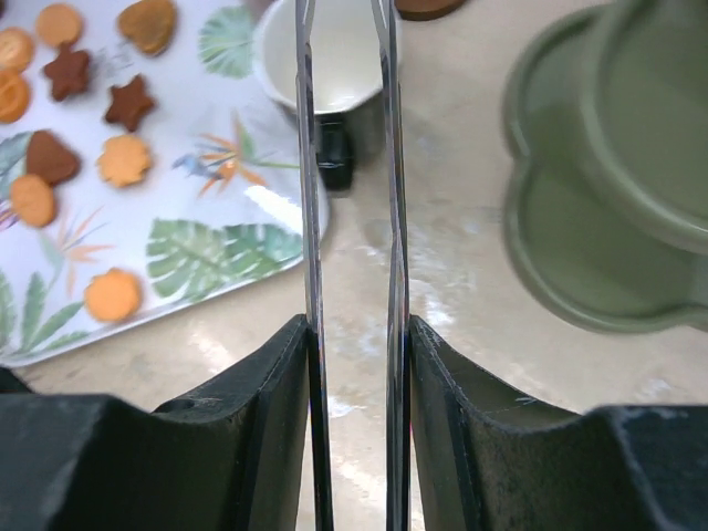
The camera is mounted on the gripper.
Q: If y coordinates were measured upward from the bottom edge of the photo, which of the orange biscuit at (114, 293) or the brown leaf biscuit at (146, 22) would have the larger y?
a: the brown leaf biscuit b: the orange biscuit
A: a
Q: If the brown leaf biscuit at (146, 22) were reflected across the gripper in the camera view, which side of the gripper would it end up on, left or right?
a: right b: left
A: a
